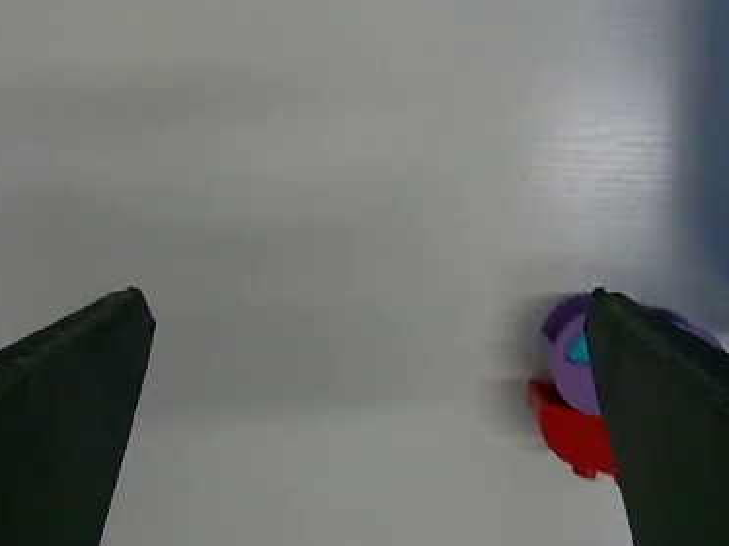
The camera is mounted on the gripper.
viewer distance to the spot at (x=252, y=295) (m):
0.303
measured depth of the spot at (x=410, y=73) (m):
0.284
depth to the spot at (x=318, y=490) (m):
0.313
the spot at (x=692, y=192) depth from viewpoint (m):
0.282
